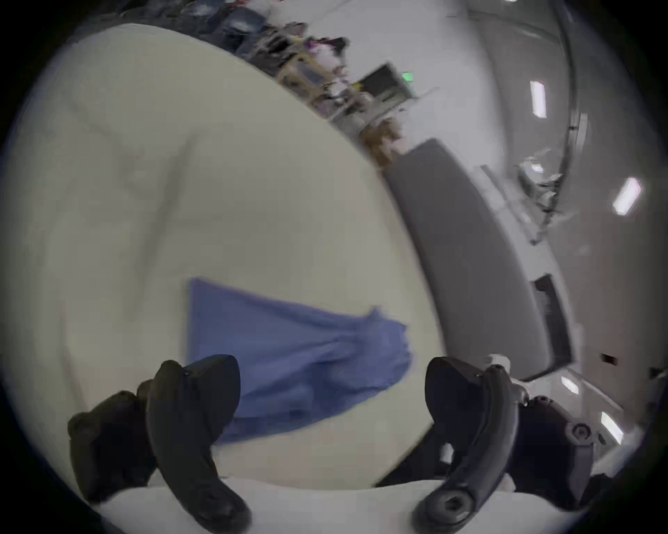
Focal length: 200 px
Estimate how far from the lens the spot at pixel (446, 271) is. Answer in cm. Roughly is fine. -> 86
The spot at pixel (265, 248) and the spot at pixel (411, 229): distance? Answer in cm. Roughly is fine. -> 94
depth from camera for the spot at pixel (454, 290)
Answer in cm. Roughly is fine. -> 81
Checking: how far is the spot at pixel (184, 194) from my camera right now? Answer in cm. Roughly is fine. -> 21
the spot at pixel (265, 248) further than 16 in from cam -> no
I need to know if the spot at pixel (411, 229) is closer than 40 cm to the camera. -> no
